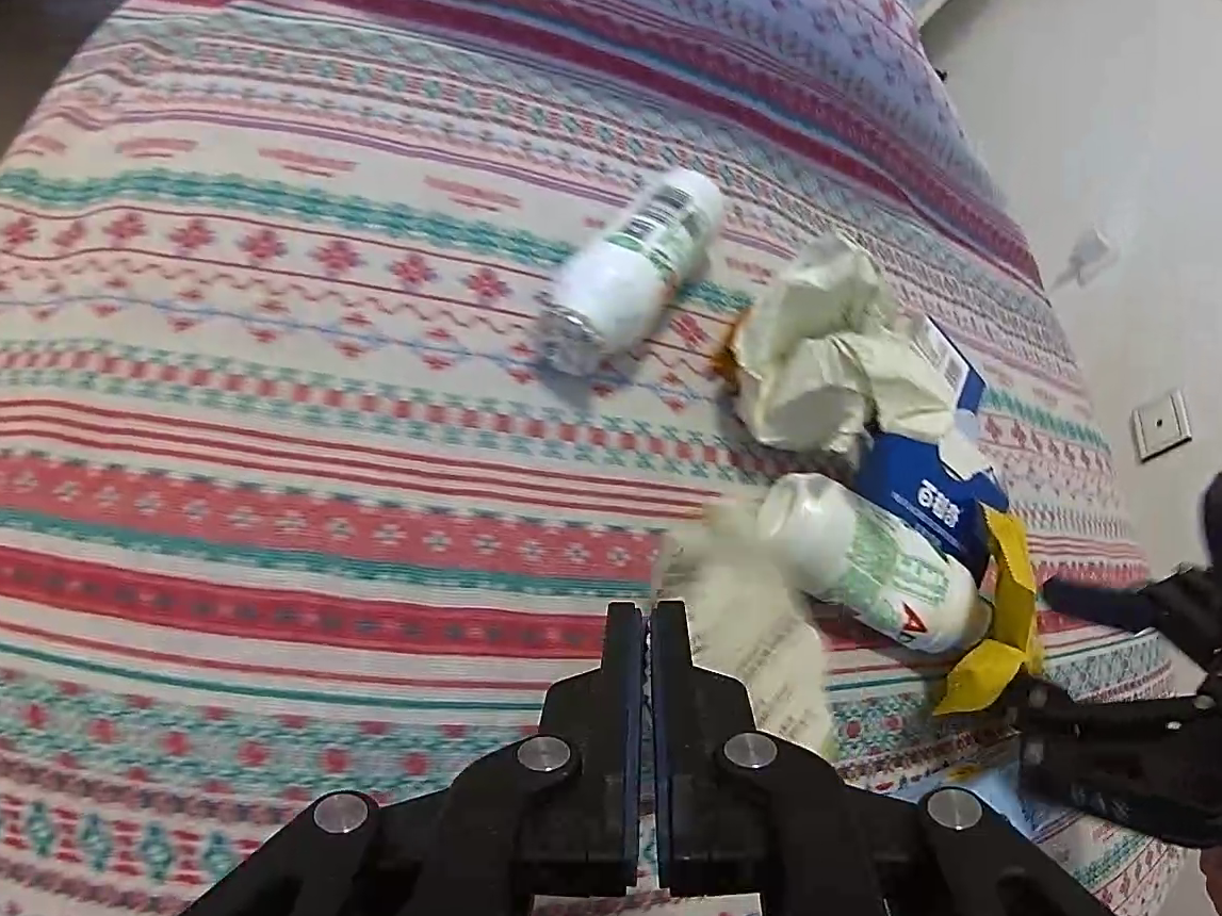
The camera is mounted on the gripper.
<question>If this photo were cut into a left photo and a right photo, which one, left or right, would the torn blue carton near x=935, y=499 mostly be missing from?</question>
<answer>left</answer>
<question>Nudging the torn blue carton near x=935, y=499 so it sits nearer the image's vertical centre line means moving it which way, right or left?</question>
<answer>left</answer>
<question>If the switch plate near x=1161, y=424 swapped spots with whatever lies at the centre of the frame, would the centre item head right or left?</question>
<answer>right</answer>
